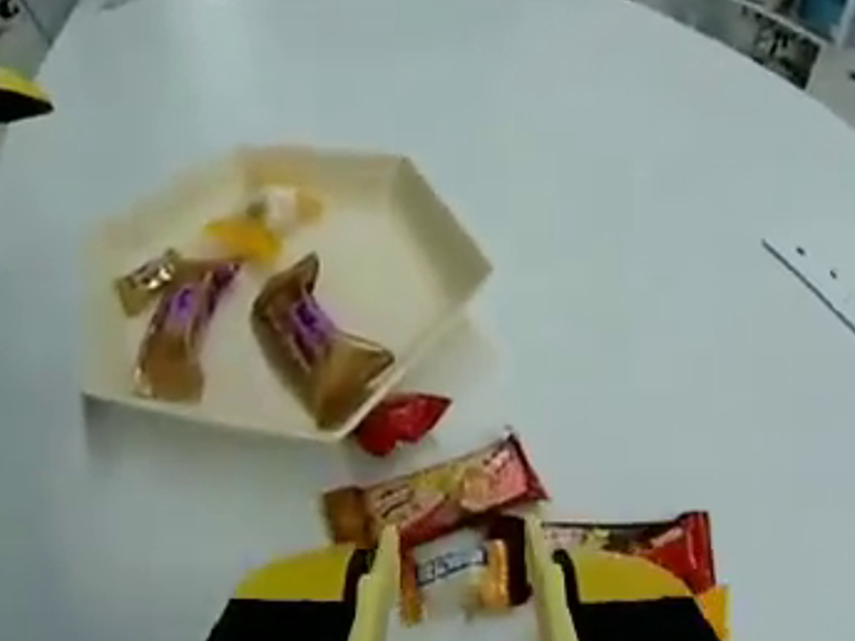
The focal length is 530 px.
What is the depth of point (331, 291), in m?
0.267
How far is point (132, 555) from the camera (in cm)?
16.5
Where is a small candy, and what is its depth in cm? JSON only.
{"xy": [406, 416], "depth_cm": 20.9}
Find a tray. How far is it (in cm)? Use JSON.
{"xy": [401, 262], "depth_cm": 28.7}
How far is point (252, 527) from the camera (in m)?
0.184
